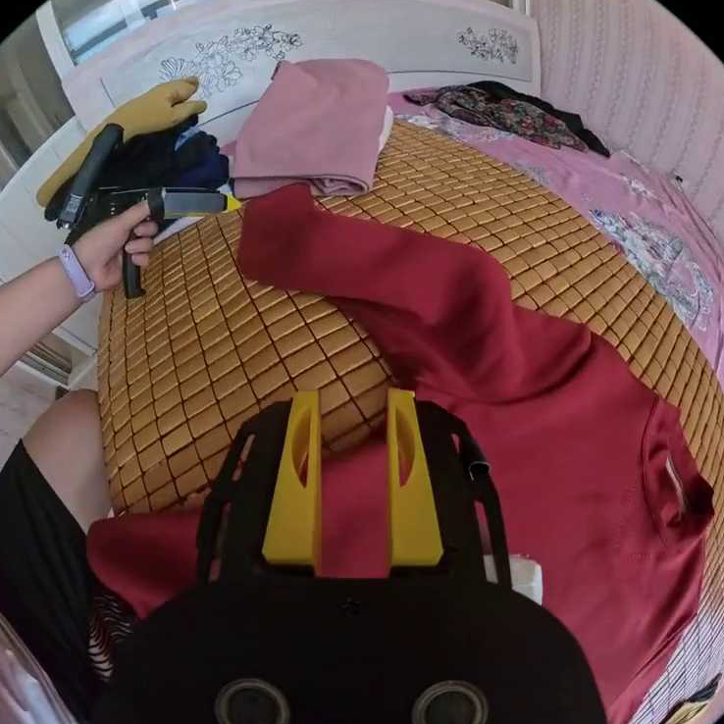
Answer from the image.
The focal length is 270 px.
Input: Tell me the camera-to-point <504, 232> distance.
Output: Approx. 32.2 cm
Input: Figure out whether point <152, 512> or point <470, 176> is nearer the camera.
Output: Point <152, 512>
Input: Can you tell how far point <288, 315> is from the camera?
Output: Approx. 26.9 cm
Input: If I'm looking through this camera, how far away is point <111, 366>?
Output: Approx. 26.5 cm
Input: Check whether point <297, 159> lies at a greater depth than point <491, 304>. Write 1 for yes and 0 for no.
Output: 1
